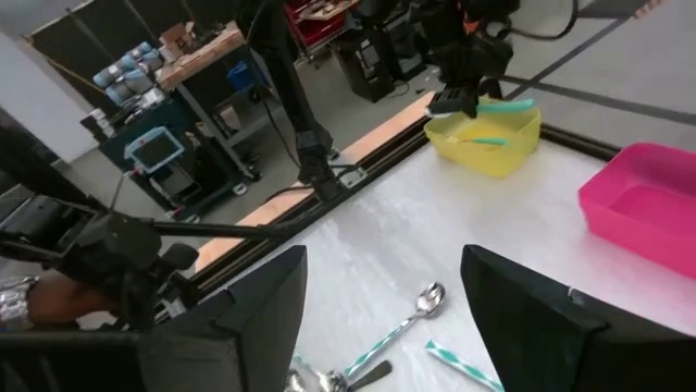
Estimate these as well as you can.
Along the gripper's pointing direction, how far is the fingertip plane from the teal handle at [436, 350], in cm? Approx. 24.5 centimeters.
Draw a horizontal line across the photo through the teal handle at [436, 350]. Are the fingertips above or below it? The fingertips appear above the teal handle at [436, 350] in the photo.
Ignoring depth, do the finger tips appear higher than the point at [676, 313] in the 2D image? Yes.
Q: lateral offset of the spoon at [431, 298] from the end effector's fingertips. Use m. Close to 0.101 meters to the right.
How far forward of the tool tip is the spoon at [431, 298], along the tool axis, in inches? Still 12.1 inches.
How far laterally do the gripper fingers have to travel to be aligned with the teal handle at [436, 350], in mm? Around 97 millimeters to the right.
